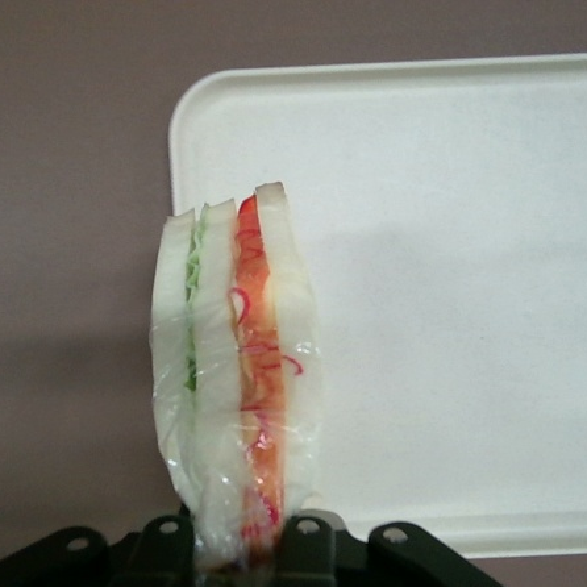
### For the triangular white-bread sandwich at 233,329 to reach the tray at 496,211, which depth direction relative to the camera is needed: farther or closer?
farther

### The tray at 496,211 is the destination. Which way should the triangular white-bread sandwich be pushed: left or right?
right

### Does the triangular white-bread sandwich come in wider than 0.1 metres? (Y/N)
N

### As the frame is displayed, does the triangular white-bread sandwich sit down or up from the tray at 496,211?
down

